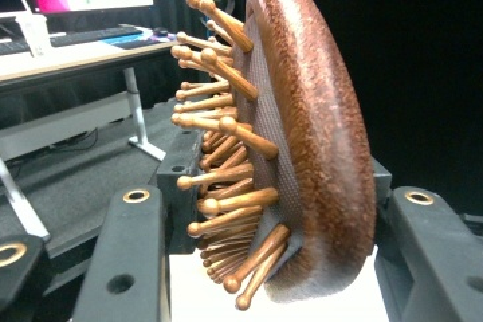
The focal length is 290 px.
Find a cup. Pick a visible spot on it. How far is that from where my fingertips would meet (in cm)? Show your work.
Where the fingertips would meet: at (266, 166), depth ≈ 11.2 cm
Cup: at (31, 23), depth ≈ 100.5 cm
Ahead = object depth − fingertip depth = 100.5 − 11.2 = 89.3 cm
Right of the fingertips ≈ -73.6 cm
Down from the fingertips ≈ -48.2 cm
Total distance = √(ahead² + right² + down²) = √(89.3² + (-73.6)² + (-48.2)²) = 125.4 cm
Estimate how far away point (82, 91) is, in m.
1.70
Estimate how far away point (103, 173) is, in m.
1.70
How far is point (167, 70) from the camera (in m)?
2.31
